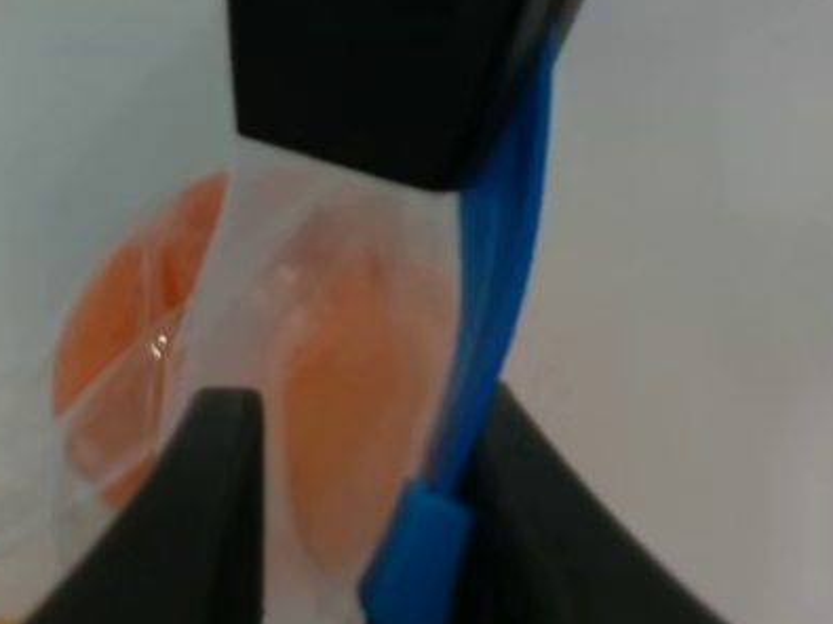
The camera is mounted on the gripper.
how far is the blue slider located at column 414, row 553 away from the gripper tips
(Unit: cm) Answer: Something like 1.7 cm.
